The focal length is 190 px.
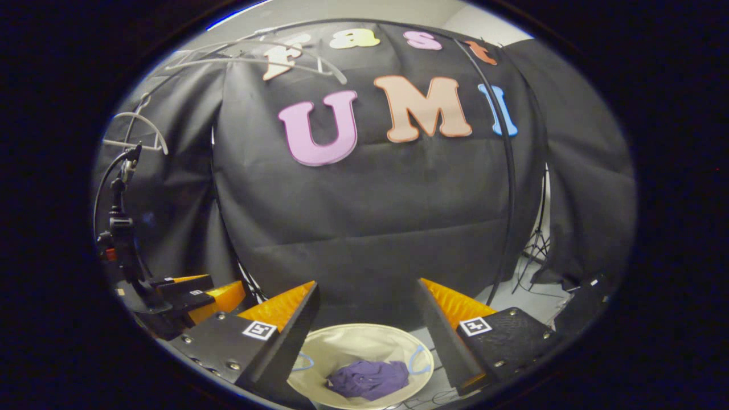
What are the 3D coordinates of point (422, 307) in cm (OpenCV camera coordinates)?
(4.5, 8.8, 11.9)

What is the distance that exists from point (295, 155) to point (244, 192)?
24.7 cm

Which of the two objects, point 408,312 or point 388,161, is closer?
point 388,161

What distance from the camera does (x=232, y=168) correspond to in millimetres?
555

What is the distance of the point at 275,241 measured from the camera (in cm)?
63.4

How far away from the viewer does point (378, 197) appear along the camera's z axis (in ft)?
2.059

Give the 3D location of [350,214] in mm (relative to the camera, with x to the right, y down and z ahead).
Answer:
(-55, 23, 642)

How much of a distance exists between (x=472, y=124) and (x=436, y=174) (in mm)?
290

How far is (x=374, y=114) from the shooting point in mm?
557

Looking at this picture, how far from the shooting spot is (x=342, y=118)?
1.852 ft

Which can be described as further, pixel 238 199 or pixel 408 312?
pixel 408 312

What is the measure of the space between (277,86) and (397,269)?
39.51 inches

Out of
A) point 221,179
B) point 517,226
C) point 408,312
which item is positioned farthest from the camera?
point 408,312

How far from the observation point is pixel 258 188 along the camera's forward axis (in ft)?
1.891

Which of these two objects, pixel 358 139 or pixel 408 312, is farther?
pixel 408 312

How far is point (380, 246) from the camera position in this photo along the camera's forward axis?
2.189ft

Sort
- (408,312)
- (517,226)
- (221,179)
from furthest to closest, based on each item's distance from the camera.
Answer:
(408,312) > (517,226) > (221,179)

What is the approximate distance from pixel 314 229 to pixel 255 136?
1.560 ft

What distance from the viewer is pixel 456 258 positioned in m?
0.686

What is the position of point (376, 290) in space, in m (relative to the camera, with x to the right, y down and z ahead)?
(0.045, 0.406, 0.728)

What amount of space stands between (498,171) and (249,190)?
3.181 ft

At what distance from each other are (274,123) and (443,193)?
0.708 m

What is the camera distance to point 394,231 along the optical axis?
65.3 cm
